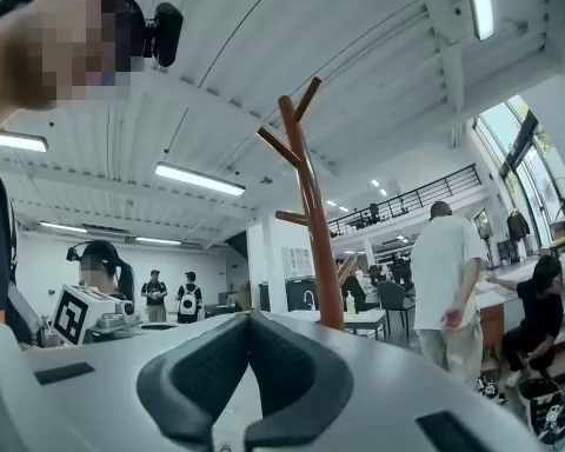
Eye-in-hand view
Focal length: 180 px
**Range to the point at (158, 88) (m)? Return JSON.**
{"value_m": 1.00}

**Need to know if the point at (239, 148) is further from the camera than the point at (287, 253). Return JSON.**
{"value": false}

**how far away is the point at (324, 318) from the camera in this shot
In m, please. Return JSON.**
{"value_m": 0.24}

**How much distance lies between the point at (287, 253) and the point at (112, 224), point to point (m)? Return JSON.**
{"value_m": 4.14}

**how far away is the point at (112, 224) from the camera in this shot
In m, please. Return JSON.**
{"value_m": 3.00}

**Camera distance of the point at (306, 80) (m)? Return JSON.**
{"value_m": 1.37}

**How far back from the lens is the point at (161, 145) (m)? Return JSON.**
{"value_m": 1.69}

